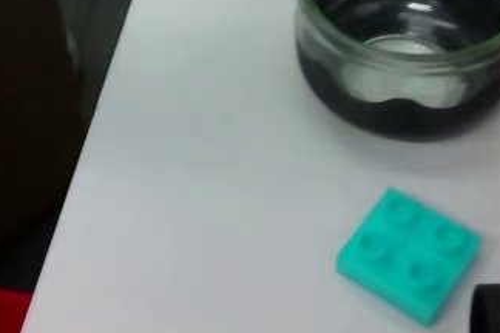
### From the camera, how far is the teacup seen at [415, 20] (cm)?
34.2

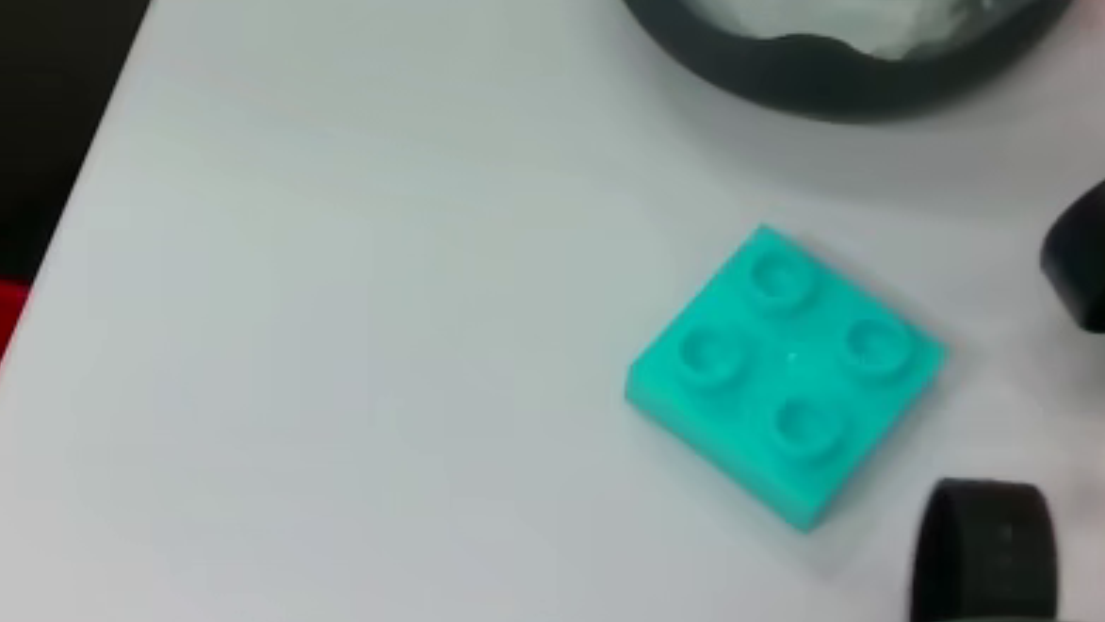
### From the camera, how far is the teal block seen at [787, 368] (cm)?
23.3

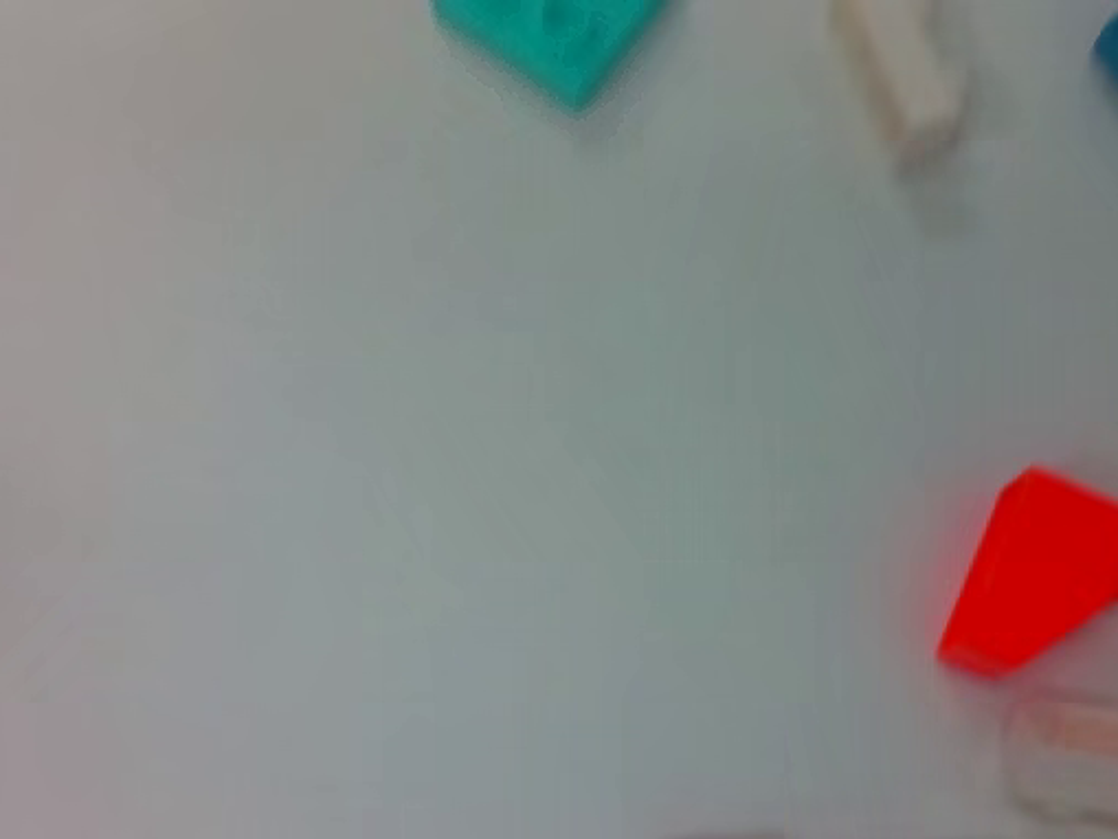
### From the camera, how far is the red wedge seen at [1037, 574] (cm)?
20.2

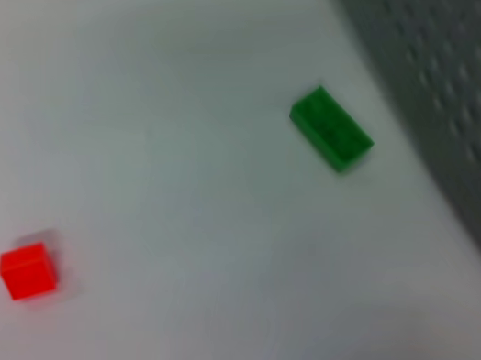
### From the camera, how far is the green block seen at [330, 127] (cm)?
22.2

